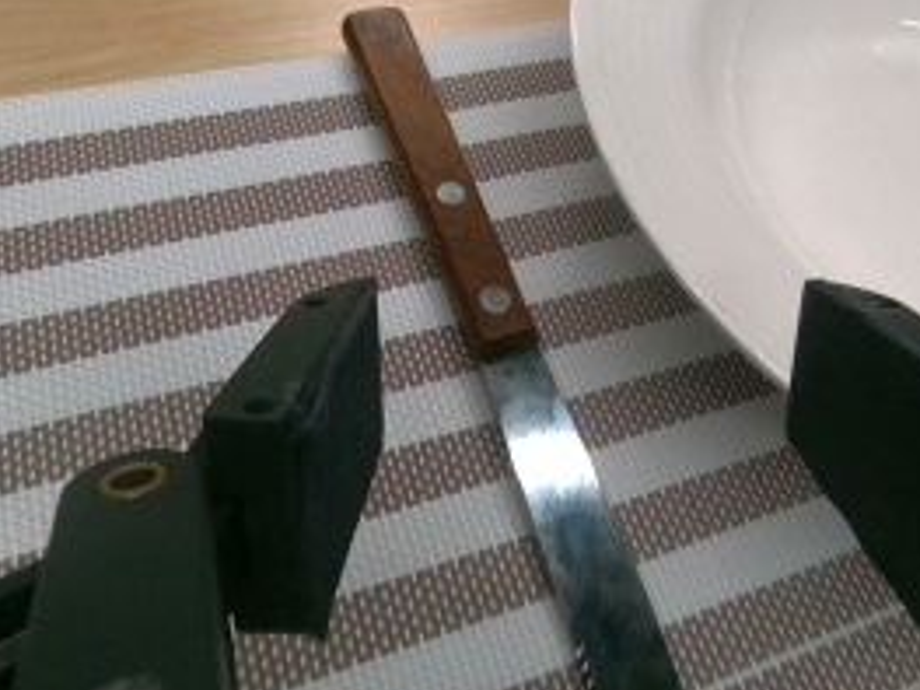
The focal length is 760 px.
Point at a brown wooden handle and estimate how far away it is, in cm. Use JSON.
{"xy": [498, 323], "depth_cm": 14.7}
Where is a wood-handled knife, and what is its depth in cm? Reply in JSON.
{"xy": [631, 681], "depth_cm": 12.7}
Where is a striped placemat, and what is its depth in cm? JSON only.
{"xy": [110, 218], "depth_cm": 15.8}
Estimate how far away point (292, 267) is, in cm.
15.8
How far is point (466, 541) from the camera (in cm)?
13.6
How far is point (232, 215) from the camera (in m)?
0.16
